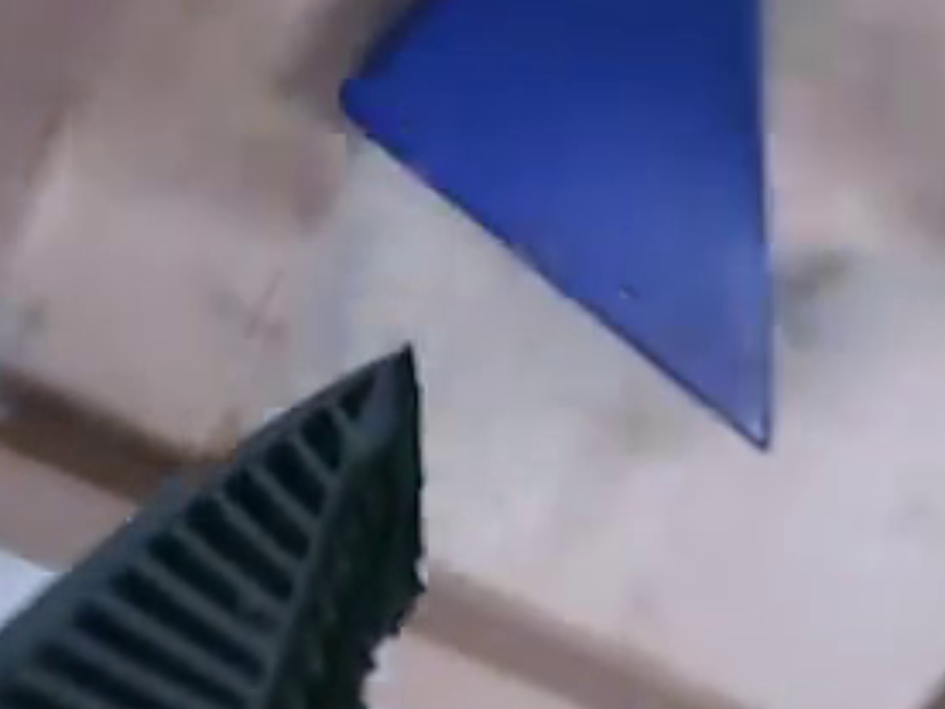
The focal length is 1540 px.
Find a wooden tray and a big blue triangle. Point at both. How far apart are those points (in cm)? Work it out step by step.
Wooden tray: pixel (104, 340), depth ≈ 14.5 cm
Big blue triangle: pixel (594, 49), depth ≈ 13.4 cm
Difference across the image ≈ 5.3 cm
Depth difference = 14.5 − 13.4 = 1.1 cm
Total distance = √(difference across the image² + depth difference²) = √(5.3² + 1.1²) = 5.4 cm
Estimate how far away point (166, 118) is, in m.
0.138
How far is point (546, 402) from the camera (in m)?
0.148
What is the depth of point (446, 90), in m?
0.135
